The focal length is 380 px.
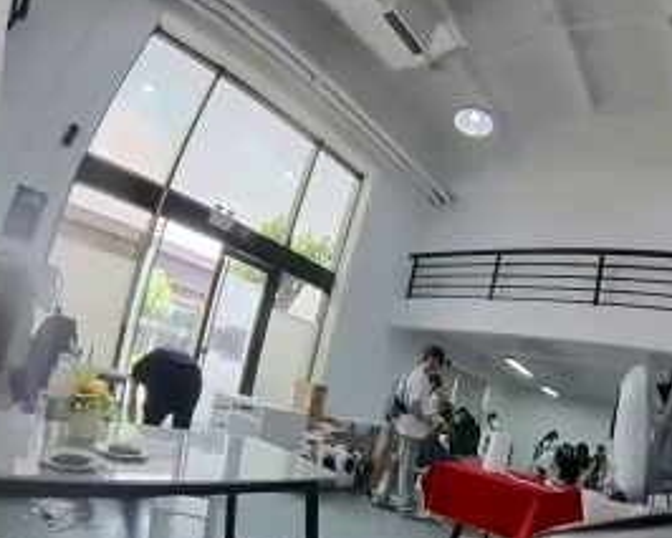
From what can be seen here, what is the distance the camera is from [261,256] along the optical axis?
518.1 cm

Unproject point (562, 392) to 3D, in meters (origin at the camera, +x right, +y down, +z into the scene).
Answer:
(4.475, 2.224, 6.421)

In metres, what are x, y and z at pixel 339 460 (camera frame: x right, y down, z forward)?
(-0.017, 2.070, 3.829)

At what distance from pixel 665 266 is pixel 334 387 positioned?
479.0cm

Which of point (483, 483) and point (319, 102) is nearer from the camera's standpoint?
point (483, 483)

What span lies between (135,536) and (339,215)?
5.096 m

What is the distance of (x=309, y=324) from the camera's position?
222.42 inches

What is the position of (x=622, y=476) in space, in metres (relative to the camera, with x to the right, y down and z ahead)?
(0.718, 0.473, 0.678)

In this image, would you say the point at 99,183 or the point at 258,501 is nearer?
the point at 258,501

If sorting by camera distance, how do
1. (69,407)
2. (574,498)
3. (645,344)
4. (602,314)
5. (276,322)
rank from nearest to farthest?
(69,407) < (574,498) < (645,344) < (602,314) < (276,322)

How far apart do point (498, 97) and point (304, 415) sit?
5525 mm

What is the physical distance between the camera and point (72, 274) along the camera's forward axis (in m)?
3.818

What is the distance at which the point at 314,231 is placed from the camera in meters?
5.842

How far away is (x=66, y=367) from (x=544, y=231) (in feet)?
18.753

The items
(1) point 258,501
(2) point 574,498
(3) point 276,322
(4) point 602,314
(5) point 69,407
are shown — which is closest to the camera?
(5) point 69,407

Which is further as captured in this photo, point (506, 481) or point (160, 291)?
point (160, 291)

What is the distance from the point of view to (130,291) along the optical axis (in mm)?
4186

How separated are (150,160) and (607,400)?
327.30 inches

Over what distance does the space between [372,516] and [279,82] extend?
5295 millimetres

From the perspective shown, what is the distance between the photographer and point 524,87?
548.6 centimetres

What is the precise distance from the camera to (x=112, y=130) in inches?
164.06

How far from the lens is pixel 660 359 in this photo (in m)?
3.645

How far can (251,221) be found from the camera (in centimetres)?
519.8
